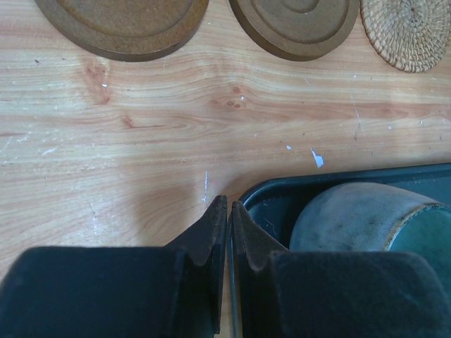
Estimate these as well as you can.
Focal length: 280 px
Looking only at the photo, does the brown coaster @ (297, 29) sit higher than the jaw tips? Yes.
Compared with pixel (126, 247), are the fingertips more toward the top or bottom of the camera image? The fingertips are closer to the top edge than pixel (126, 247).
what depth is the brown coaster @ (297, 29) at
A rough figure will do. Looks like 204 mm.
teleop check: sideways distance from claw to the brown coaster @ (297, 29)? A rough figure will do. Roughly 48 mm to the right for the brown coaster @ (297, 29).
